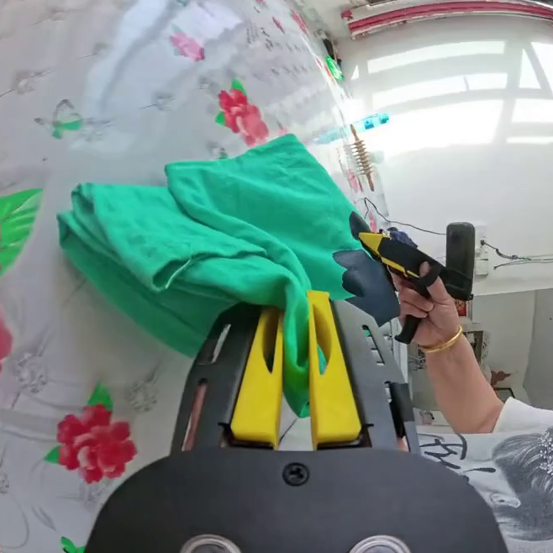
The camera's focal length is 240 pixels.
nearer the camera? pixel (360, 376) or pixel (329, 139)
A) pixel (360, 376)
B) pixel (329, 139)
A)
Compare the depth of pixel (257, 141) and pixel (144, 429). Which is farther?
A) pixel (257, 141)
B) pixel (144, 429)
A)
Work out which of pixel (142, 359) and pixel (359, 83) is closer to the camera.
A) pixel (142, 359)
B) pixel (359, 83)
A)
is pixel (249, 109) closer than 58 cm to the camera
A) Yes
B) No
A)
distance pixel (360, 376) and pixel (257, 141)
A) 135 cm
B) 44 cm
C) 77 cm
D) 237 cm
B)
